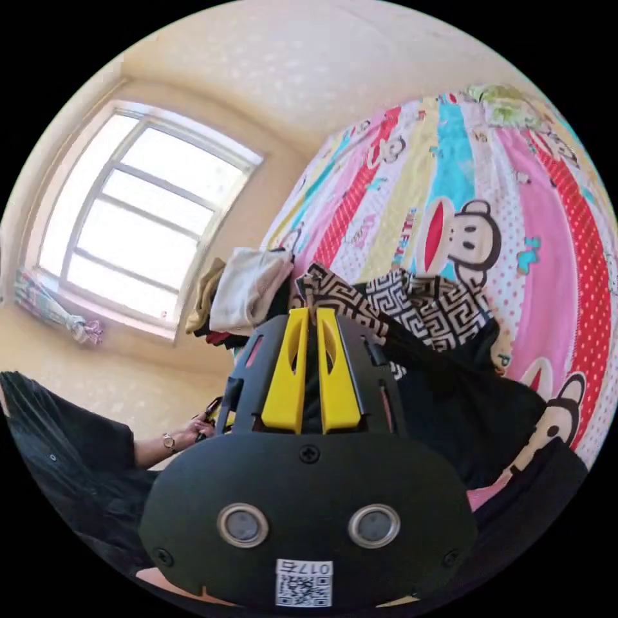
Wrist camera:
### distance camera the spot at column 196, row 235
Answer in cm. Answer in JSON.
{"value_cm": 117.3}

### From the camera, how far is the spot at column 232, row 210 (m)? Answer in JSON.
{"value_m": 1.065}

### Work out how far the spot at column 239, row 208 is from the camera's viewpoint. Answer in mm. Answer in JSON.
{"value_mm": 1086}

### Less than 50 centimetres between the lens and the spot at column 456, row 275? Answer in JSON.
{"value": true}

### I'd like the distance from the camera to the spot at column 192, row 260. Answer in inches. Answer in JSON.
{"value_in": 46.3}

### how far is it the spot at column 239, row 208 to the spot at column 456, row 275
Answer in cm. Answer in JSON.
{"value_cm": 131.1}

